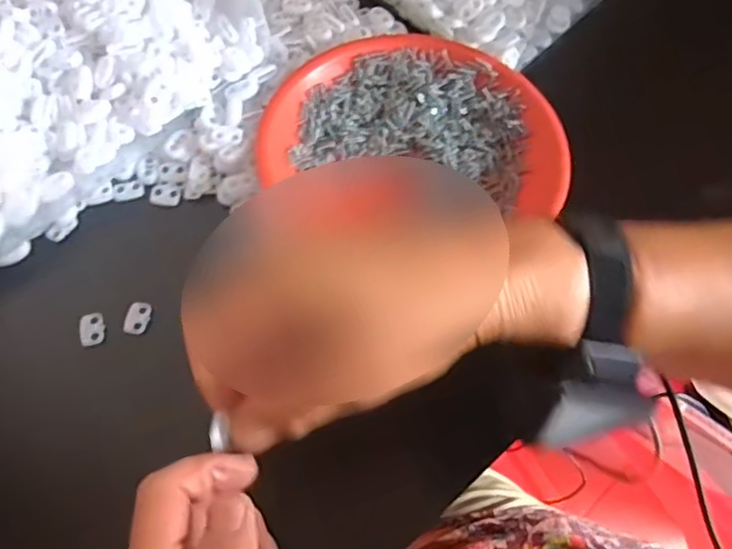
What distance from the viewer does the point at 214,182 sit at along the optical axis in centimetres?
40.9

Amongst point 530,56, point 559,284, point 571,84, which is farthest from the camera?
point 571,84

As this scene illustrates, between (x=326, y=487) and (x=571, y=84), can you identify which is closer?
(x=326, y=487)

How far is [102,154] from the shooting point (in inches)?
15.42

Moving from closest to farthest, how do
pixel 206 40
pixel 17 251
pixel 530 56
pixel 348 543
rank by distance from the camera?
1. pixel 17 251
2. pixel 206 40
3. pixel 530 56
4. pixel 348 543

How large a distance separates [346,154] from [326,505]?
13.57 inches

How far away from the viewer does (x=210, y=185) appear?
407 millimetres

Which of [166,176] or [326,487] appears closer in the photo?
[166,176]

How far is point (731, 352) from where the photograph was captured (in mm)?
269

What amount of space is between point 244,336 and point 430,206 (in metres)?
0.105

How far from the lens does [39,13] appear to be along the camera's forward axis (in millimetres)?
408

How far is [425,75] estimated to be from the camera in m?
0.437

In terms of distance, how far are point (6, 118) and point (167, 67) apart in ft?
0.341

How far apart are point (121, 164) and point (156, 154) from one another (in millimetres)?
23

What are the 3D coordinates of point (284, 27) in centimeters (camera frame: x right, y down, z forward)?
(-6.0, -18.3, 46.1)

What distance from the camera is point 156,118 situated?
399 mm

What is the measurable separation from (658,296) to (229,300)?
16.8 centimetres

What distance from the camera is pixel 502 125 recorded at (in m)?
0.424

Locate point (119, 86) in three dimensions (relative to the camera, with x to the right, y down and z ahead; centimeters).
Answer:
(-16.1, -12.3, 40.6)

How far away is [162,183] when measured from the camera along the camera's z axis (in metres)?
0.406

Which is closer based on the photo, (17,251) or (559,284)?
(559,284)

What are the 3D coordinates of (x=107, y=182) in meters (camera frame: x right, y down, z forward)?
(-0.167, -0.059, 0.402)

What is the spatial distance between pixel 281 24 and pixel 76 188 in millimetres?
191
